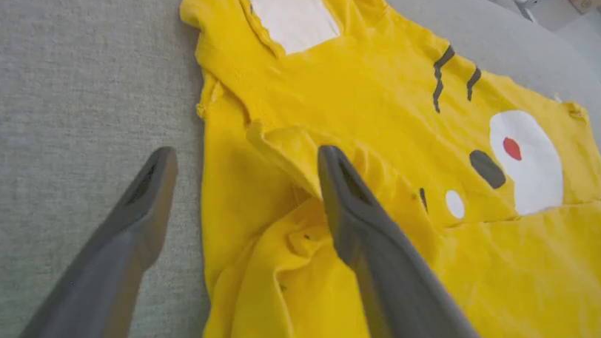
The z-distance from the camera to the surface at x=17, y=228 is 10.9 centimetres.
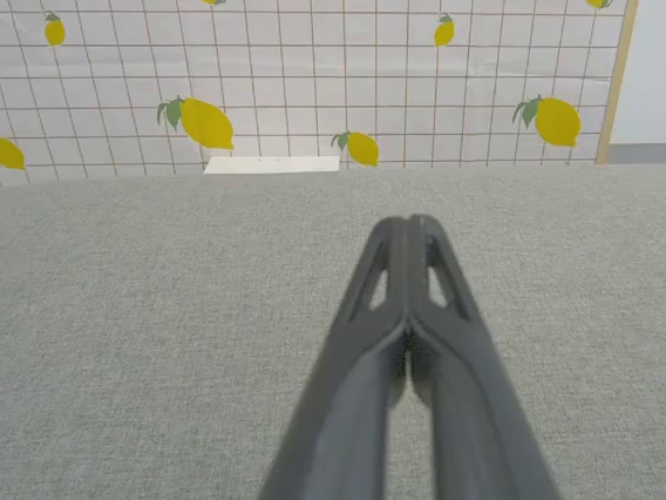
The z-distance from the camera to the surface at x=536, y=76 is 89.1 centimetres.
